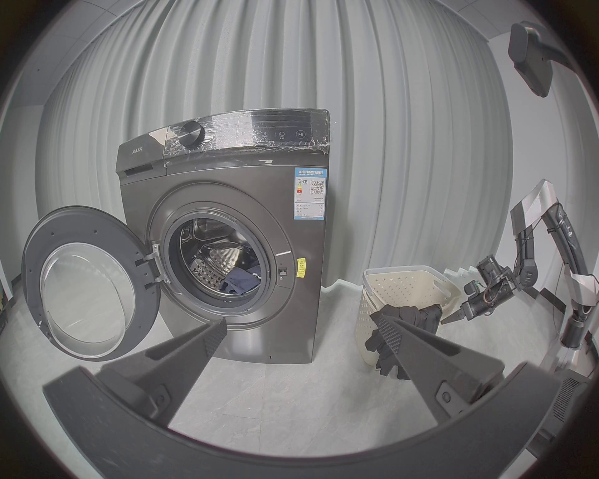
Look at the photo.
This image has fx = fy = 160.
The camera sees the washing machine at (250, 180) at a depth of 12.7 in.
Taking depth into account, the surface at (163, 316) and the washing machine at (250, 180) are 24.3 in apart.
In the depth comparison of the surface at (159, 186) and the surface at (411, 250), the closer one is the surface at (159, 186).
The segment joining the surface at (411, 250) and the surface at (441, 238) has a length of 14.1 in.
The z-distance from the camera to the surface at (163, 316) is 18.6 in.
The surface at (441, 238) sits 40.8 in from the camera.
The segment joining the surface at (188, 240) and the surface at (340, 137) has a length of 35.2 in.
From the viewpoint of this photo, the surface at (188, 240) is 25.8 in away.
